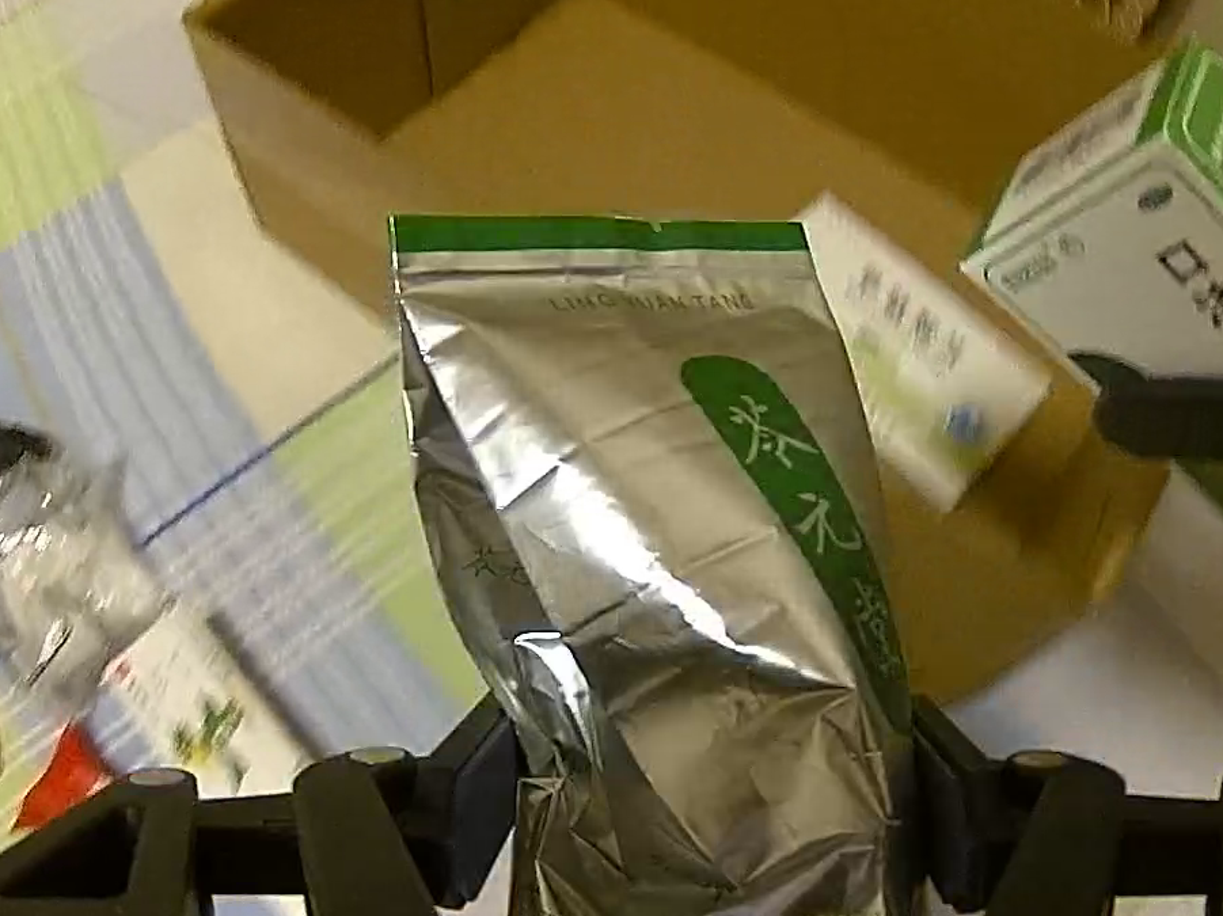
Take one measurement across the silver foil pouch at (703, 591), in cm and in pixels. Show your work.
Real span ~ 5.8 cm
Edges: (458, 625), (886, 566)
Apparent span = sqrt((886 - 458)**2 + (625 - 566)**2) = 432 px
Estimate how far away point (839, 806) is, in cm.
11.6
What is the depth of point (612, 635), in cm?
12.1
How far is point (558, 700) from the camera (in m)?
0.122
